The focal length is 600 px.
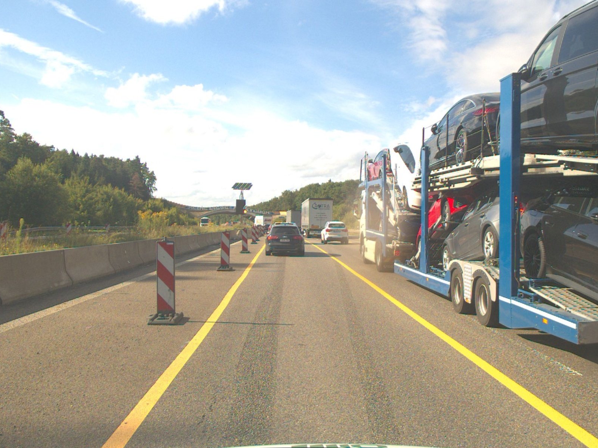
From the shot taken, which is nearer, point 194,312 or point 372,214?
point 194,312

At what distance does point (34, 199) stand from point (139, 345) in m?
62.8

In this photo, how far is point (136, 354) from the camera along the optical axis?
6.91 m

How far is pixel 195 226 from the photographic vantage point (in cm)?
4063

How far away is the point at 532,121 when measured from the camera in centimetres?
870

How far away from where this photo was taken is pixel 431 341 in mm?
8066

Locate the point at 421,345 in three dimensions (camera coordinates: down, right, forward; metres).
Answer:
(1.49, 1.56, 7.72)

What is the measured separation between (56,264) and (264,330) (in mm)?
7129

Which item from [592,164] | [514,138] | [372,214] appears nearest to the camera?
[592,164]

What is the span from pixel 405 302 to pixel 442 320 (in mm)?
2263

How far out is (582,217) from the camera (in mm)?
7367

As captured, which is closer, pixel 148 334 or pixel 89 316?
pixel 148 334

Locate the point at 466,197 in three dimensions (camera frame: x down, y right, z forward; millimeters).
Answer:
(-509, 3380, 12151)

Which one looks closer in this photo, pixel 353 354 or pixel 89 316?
pixel 353 354

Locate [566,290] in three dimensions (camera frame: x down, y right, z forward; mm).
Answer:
(784, 3311, 7439)

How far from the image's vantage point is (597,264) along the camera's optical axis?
690 centimetres

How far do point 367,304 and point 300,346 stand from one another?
4425mm

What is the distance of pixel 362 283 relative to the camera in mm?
15601

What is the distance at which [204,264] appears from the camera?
21948 mm

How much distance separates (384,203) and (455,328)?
34.0 ft

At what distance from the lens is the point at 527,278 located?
306 inches

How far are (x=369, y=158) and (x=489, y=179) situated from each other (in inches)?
465

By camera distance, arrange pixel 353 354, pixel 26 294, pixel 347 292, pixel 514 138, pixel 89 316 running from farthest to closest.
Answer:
1. pixel 347 292
2. pixel 26 294
3. pixel 89 316
4. pixel 514 138
5. pixel 353 354
